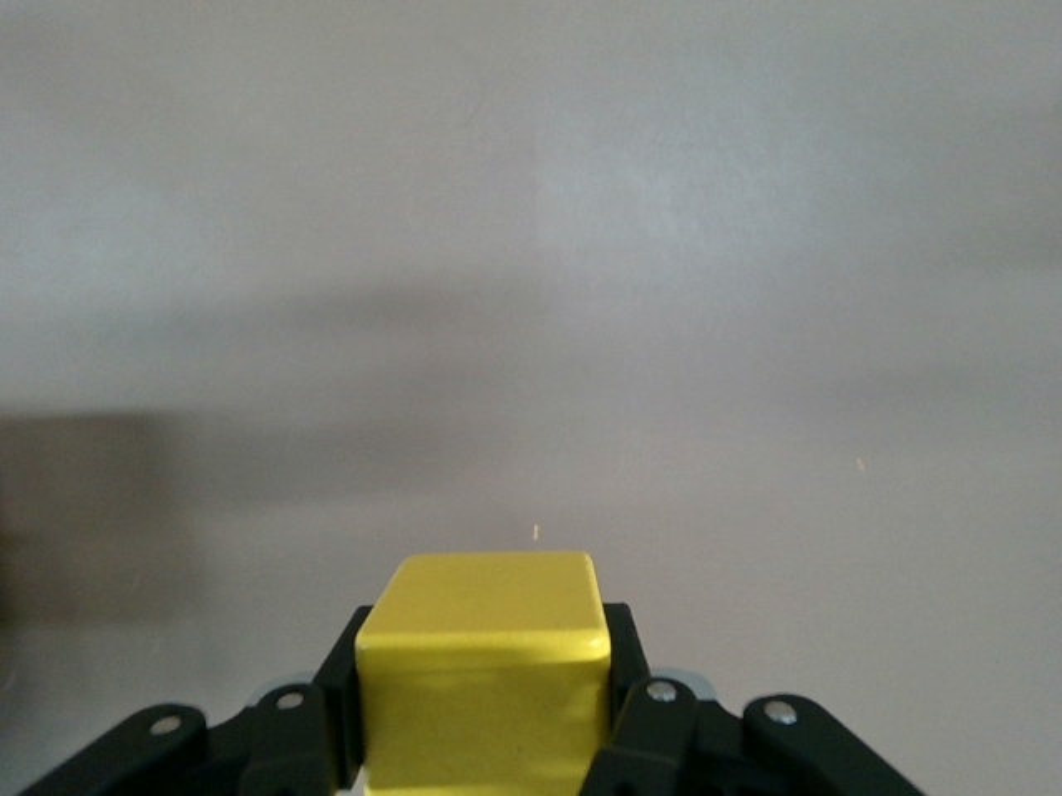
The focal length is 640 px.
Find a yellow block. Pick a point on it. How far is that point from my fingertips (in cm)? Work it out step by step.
Where the fingertips would meet: at (492, 634), depth ~ 16.4 cm
Yellow block: at (485, 650), depth ~ 12.7 cm
Ahead = object depth - fingertip depth = 12.7 - 16.4 = -3.7 cm
Right of the fingertips ~ 0.1 cm
Down from the fingertips ~ -1.0 cm
Straight-line distance = sqrt(ahead**2 + right**2 + down**2) = sqrt((-3.7)**2 + 0.1**2 + (-1.0)**2) = 3.8 cm
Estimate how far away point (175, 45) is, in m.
0.409
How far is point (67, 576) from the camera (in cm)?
49.4
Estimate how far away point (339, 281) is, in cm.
44.4
